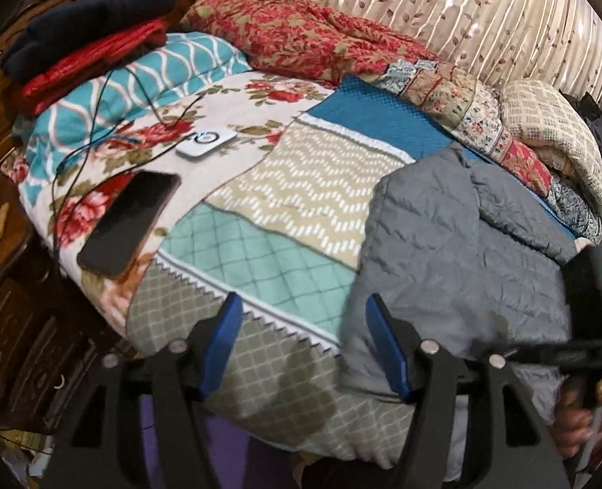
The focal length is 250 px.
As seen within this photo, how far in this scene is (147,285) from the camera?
0.20 meters

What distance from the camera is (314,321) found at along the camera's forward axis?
0.20 meters

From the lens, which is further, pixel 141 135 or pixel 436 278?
pixel 141 135

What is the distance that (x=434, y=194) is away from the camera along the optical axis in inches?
11.58

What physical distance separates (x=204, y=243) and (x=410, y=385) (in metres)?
0.22

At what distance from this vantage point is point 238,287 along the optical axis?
8.21 inches

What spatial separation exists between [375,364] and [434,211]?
21.4cm

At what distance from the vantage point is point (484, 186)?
1.326 feet

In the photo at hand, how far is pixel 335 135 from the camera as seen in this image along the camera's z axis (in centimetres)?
43.3

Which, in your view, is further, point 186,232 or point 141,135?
point 141,135

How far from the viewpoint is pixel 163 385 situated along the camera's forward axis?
5.5cm

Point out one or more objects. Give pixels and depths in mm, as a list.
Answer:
- bed [259, 266]: 226 mm

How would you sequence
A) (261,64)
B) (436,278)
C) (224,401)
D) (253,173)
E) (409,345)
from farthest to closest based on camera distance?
(261,64) → (253,173) → (436,278) → (224,401) → (409,345)

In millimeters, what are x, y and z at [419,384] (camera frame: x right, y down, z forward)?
(37, 44, 61)

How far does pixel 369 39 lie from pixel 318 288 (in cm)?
103.0

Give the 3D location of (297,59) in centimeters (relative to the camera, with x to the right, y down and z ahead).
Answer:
(-1.1, -54.4, 57.7)

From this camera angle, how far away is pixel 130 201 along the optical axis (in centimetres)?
25.3

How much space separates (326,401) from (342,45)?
80.3cm
